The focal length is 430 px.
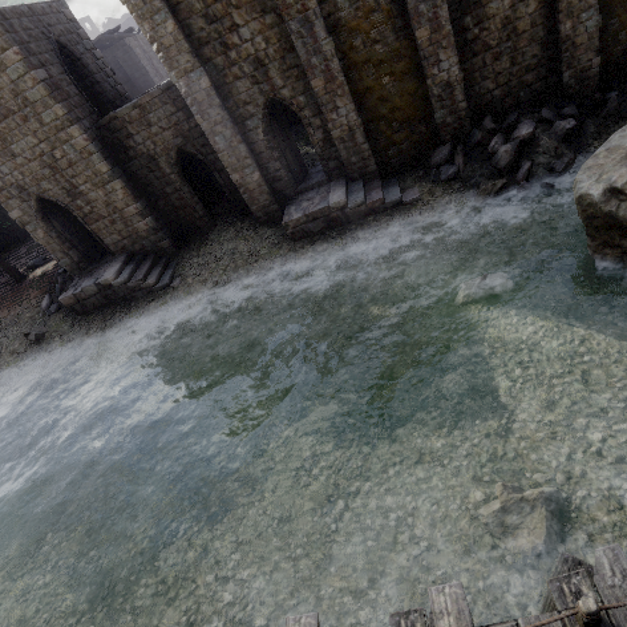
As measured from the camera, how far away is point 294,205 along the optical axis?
20202mm

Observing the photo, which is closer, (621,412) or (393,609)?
(393,609)

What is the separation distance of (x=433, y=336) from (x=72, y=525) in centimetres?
1260

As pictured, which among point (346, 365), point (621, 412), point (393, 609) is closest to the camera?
point (393, 609)

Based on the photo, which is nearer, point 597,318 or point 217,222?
point 597,318

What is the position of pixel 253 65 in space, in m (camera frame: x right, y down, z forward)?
(-2.27, -9.70, 17.82)

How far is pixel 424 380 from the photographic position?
11.8 m

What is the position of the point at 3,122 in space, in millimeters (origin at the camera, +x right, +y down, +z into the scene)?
(-12822, -7856, 19668)

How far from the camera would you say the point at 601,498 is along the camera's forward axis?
24.9 ft

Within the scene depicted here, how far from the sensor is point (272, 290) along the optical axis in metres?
18.3

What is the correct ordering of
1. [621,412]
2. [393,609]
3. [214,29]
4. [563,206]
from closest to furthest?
[393,609]
[621,412]
[563,206]
[214,29]

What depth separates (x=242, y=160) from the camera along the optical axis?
64.8 feet

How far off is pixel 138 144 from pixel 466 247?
1560 centimetres

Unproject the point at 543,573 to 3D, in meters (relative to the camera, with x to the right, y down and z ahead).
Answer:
(4.20, 4.73, 7.06)

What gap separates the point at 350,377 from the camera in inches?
517

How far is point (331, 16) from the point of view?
1655 centimetres

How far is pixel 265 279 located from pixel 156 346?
552 centimetres

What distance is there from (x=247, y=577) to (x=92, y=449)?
9.05 m

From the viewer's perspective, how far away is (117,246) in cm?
2300

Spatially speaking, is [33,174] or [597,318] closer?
[597,318]

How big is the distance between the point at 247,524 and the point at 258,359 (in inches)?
244

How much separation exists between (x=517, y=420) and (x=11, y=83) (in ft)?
73.2

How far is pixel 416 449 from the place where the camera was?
10241mm
